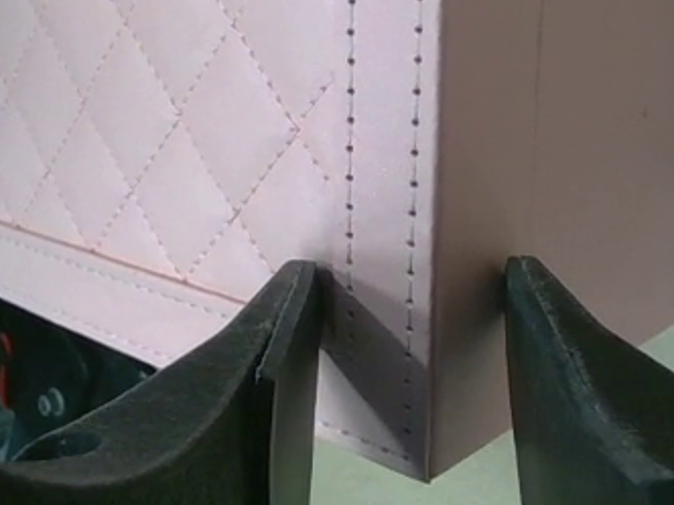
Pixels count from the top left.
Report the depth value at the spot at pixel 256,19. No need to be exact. 14 centimetres
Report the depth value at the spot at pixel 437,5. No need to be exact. 12 centimetres
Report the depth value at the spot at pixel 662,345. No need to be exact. 22 centimetres
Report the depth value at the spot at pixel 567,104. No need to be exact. 15 centimetres
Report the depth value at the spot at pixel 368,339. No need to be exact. 14 centimetres
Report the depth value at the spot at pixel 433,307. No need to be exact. 13 centimetres
